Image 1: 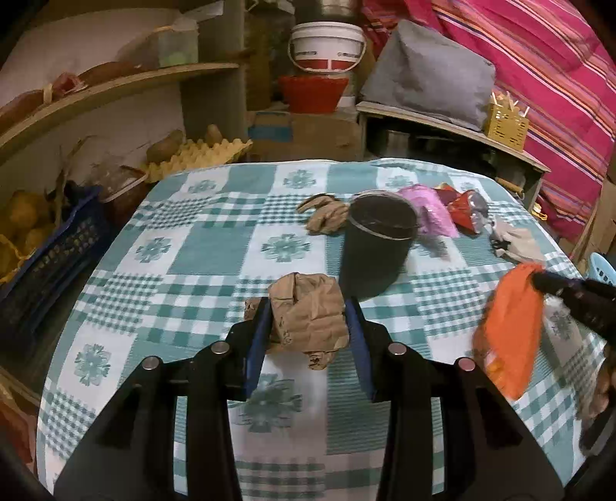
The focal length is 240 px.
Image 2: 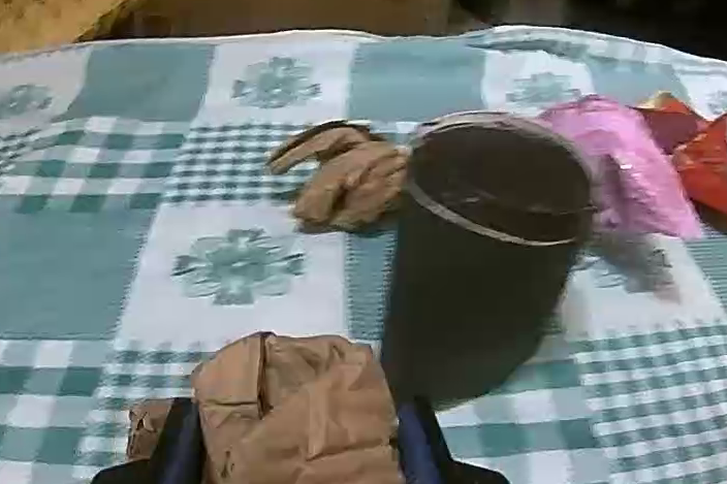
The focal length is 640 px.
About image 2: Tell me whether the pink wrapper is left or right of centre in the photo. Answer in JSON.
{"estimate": "right"}
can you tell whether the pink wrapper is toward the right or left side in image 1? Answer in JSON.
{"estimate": "right"}
